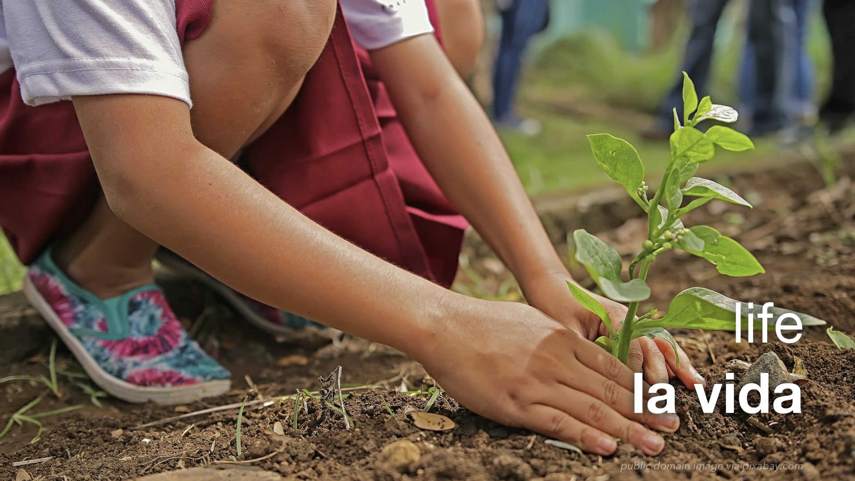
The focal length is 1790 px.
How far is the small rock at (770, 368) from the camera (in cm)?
101.1
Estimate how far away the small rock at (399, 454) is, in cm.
96.6
